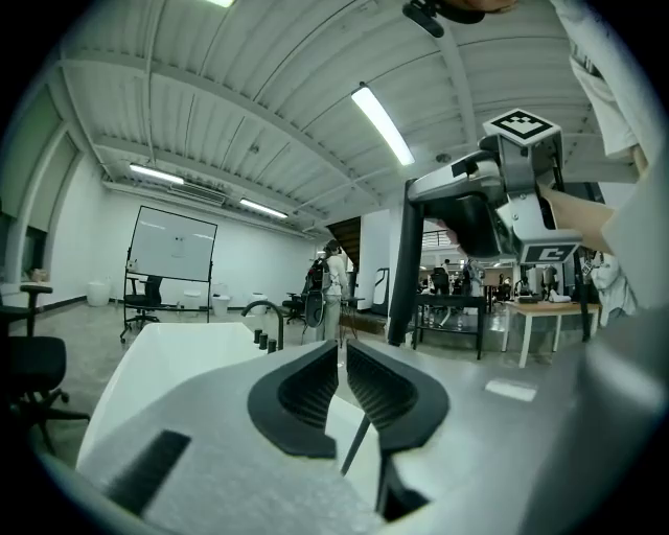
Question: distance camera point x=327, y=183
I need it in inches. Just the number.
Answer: 116.5

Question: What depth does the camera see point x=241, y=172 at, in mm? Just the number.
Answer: 2510

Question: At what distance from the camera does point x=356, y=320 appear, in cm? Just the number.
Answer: 325.5

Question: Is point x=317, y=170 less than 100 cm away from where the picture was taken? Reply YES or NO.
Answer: NO

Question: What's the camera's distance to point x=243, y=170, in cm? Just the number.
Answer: 245.7

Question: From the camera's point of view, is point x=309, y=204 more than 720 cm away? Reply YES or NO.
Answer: NO

